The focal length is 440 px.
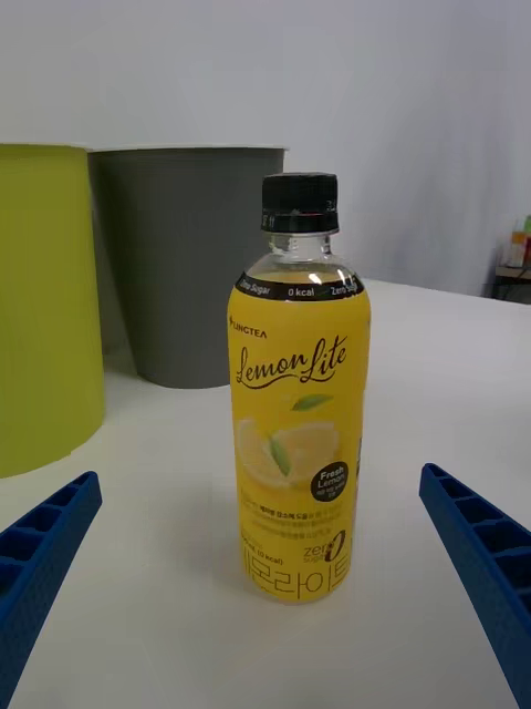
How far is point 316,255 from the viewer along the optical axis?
0.557 ft

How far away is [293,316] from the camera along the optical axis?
16.3 centimetres

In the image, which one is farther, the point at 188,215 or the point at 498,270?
the point at 498,270

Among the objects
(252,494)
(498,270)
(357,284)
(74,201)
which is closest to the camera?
(357,284)

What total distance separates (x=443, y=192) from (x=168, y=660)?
3.976 ft

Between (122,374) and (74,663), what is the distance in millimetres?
330

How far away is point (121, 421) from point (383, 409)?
0.244 metres

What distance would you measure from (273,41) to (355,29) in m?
0.214

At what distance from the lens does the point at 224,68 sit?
1.853 feet

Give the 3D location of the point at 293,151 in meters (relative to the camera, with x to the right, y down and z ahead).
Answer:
(0.048, -0.331, 0.696)

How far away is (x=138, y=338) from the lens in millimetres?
454

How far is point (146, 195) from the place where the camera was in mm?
364

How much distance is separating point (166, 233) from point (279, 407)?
25.6 cm

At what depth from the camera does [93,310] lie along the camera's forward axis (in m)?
0.358

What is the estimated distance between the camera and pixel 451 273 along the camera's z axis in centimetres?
132.2

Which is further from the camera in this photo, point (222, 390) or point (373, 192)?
point (373, 192)

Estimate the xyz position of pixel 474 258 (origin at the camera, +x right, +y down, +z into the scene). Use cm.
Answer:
(69.6, -32.5, 143.2)

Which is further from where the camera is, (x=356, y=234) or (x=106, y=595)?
(x=356, y=234)

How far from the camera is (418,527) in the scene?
0.267 m

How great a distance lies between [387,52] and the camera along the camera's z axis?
0.811 m

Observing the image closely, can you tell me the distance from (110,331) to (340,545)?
1.411 feet

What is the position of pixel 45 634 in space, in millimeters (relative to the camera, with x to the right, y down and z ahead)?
(-105, 134, 208)

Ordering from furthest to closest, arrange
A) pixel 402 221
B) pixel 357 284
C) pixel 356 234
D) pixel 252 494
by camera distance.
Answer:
pixel 402 221 > pixel 356 234 > pixel 252 494 > pixel 357 284
